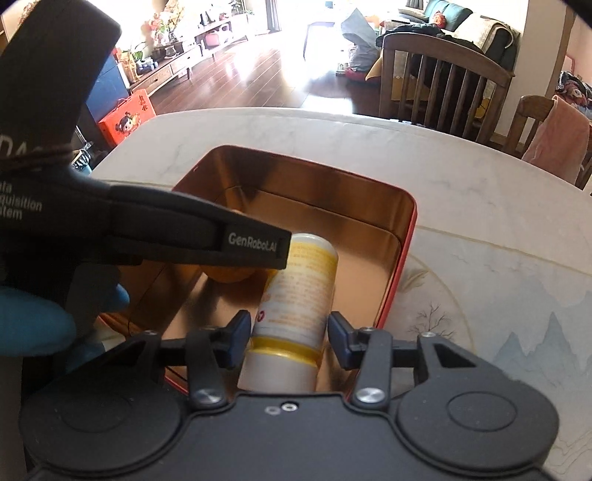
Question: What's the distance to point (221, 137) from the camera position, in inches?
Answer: Depth: 13.9 inches.

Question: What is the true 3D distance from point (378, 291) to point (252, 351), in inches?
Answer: I'd say 4.5 inches.

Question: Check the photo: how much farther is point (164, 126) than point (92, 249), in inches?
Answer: Looks like 13.2 inches.

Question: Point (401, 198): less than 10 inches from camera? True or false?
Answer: True.

